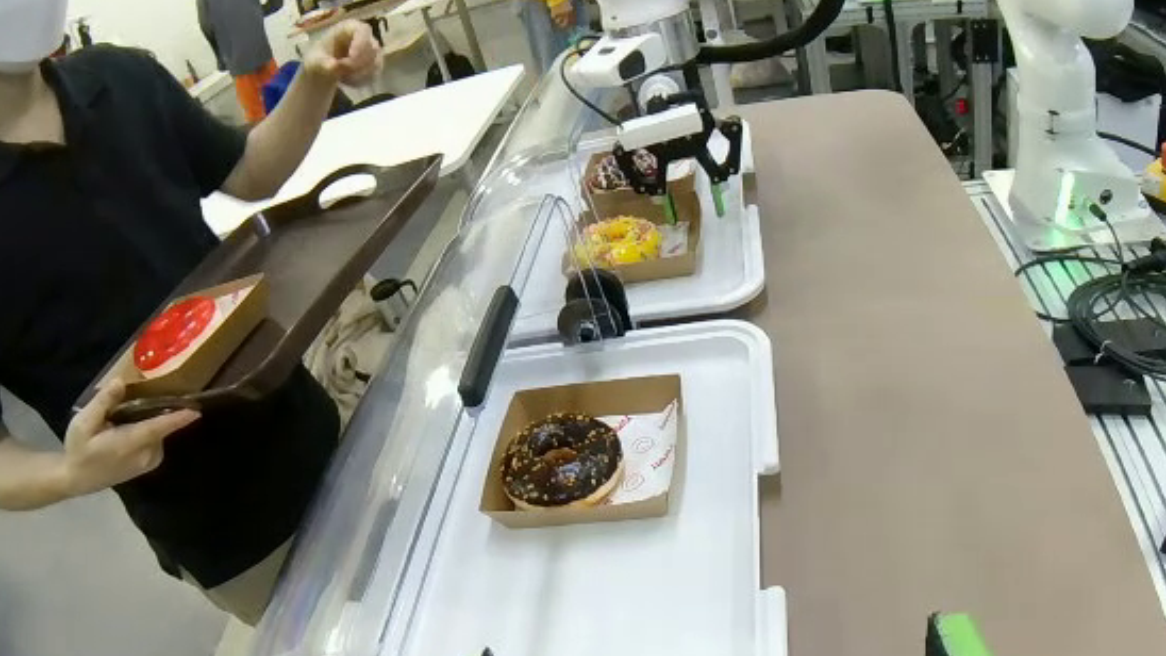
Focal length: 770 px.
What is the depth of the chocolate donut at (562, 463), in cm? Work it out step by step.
Actual size ≈ 9.2 cm
Opposite edges: (502, 464), (623, 456)
Apparent size = √((623 − 502)² + (464 − 456)²) = 121 px
Distance = focal length × actual size / apparent size = 770 × 9.2 / 121 = 58.5 cm
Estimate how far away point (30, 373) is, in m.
0.55
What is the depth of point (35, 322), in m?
0.53
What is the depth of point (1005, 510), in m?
0.49
